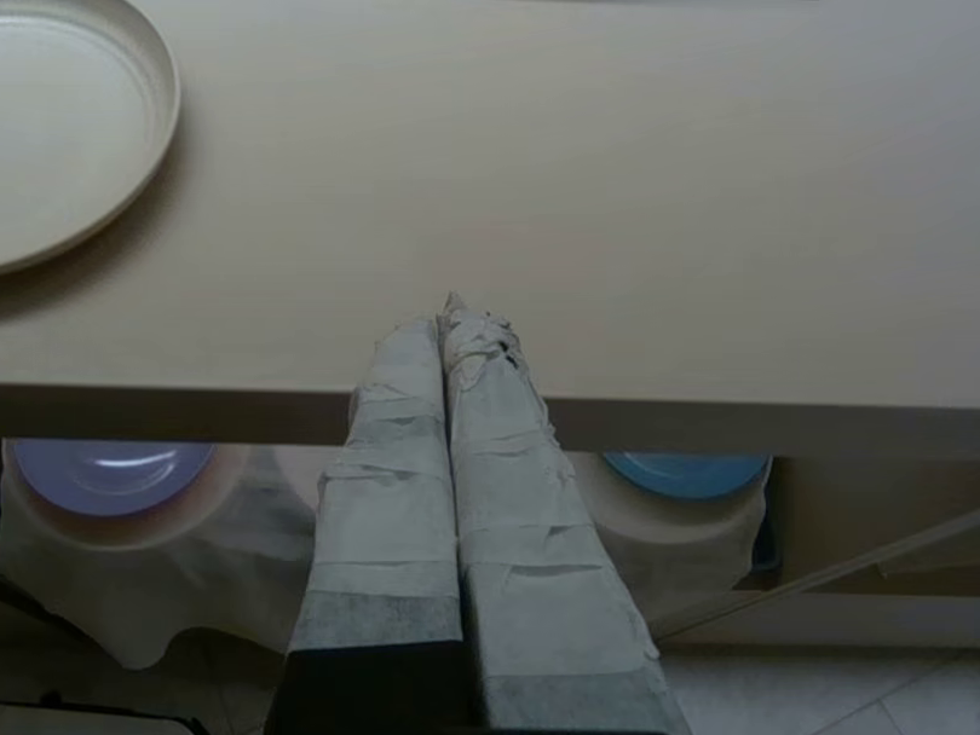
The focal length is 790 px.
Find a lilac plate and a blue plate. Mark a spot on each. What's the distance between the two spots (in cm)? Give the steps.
Lilac plate: at (108, 478), depth ≈ 73.6 cm
Blue plate: at (693, 478), depth ≈ 75.3 cm
Gap in the image plane ≈ 55.8 cm
Depth gap = 75.3 - 73.6 = 1.7 cm
Straight-line distance = sqrt(gap in the image plane^2 + depth gap^2) = sqrt(55.8^2 + 1.7^2) = 55.8 cm
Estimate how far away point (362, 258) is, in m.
0.371
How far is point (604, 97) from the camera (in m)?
0.427
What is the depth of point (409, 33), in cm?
44.0
